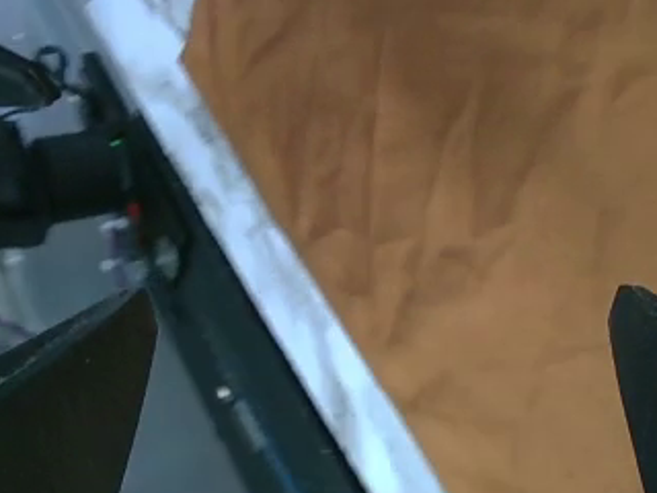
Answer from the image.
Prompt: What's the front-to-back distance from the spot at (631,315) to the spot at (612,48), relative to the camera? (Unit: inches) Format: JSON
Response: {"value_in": 3.8}

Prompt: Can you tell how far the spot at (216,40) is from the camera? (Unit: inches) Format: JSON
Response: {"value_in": 17.7}

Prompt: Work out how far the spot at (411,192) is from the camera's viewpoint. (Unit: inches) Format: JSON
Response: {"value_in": 12.9}

